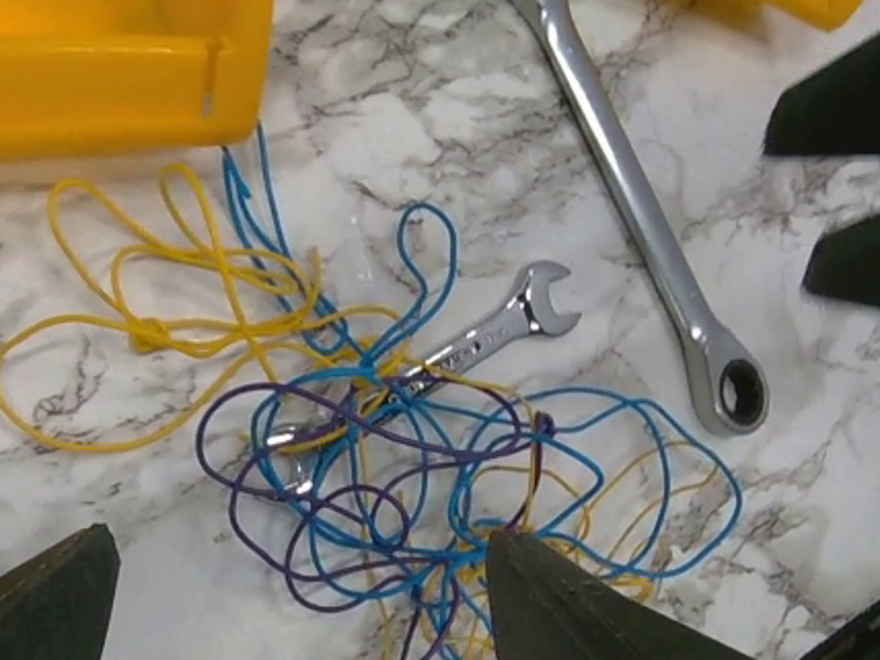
Q: Is the arm lined up on the small silver wrench at (482, 340), give or take 2 inches? (Y/N)
A: N
Q: Estimate how far the long wrench at (634, 177) sits to the left or right of the gripper tips.
A: Right: 4.9 inches
Q: How far should I advance the hand so its fingertips are level with the small silver wrench at (482, 340)?
A: 5.4 inches
